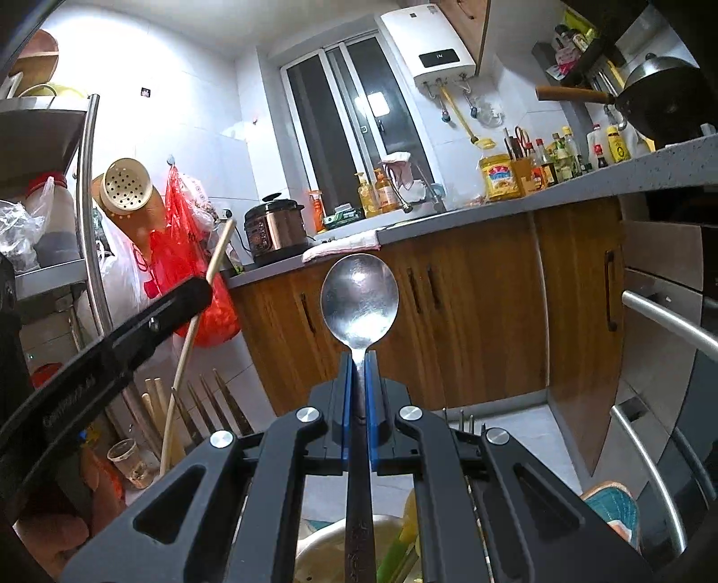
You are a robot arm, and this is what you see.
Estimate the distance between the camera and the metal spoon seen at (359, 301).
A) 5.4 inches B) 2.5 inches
A)
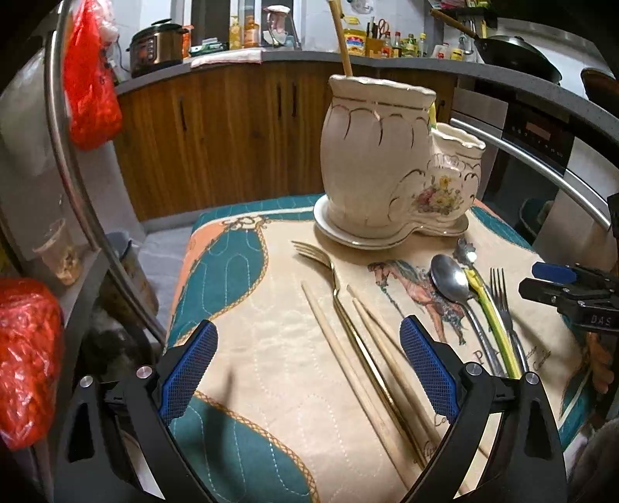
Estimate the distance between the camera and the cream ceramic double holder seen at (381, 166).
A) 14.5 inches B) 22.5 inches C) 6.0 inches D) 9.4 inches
C)
